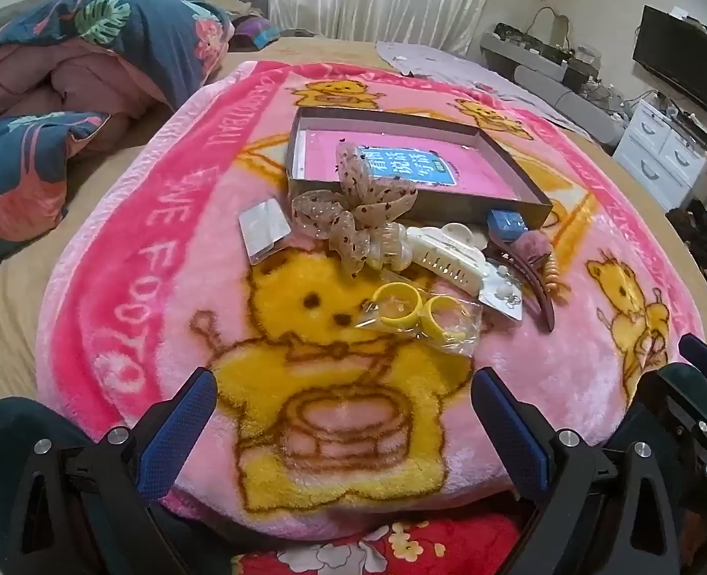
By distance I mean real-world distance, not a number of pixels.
Say how far the spot at pixel (268, 404) is from the spot at pixel (304, 411). about 2.3 centimeters
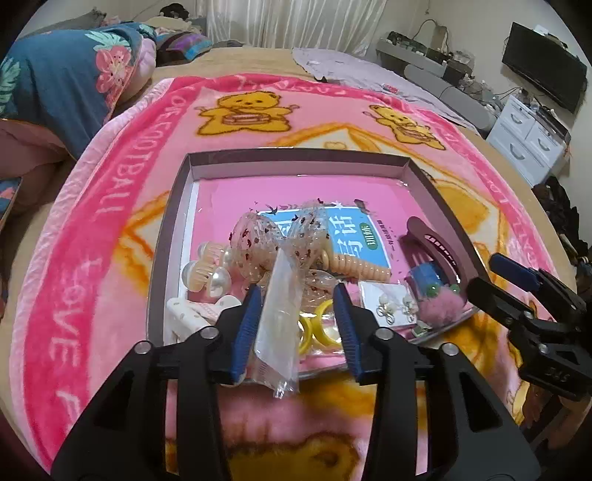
Say how far the spot at pixel (414, 293) is from the spot at pixel (255, 259). about 15.4 centimeters
